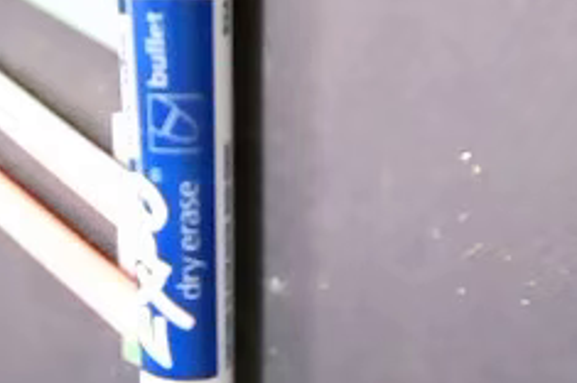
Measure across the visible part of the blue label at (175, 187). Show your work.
Actual size ≈ 1.1 cm
Endpoints: (146, 188), (214, 186)
Apparent size = √((214 - 146)² + (188 - 186)²) = 68 px
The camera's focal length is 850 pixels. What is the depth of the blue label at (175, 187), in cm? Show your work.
Distance from the camera = focal length × actual size / apparent size = 850 × 1.1 / 68 = 13.8 cm
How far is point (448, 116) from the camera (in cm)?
11.6
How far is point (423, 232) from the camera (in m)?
0.12
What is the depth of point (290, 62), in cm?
13.3
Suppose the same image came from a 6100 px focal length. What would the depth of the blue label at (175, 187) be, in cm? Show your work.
Distance from the camera = focal length × actual size / apparent size = 6100 × 1.1 / 68 = 98.7 cm
